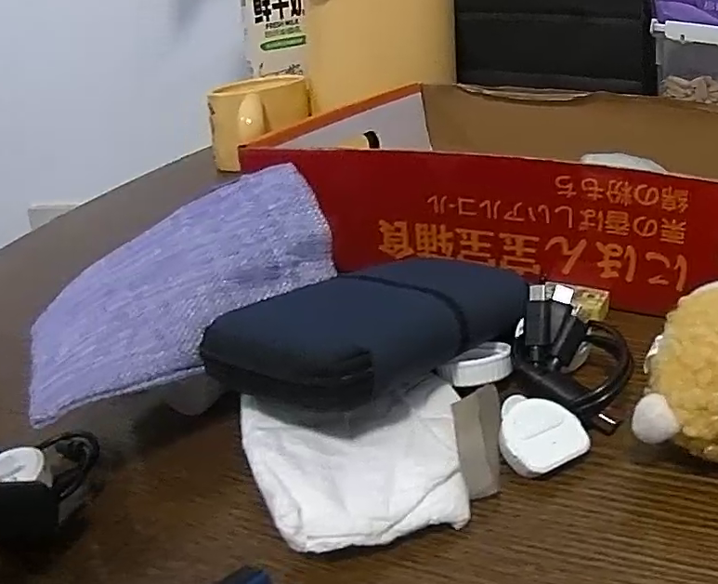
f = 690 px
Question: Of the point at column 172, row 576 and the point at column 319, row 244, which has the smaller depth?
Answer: The point at column 172, row 576

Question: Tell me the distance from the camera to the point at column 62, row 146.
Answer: 125.1 cm

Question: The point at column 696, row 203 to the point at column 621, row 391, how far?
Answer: 9.0 cm

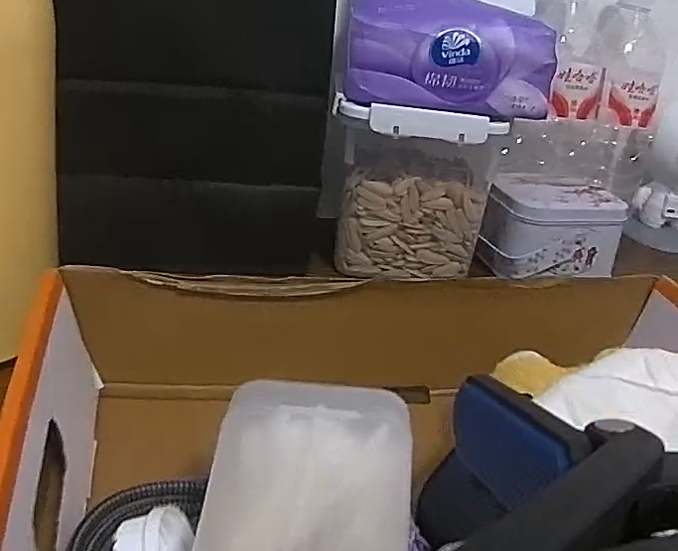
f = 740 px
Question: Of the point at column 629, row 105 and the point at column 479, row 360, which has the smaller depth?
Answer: The point at column 479, row 360

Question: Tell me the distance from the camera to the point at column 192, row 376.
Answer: 35.9 cm

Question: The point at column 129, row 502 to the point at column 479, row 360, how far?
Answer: 20.6 cm

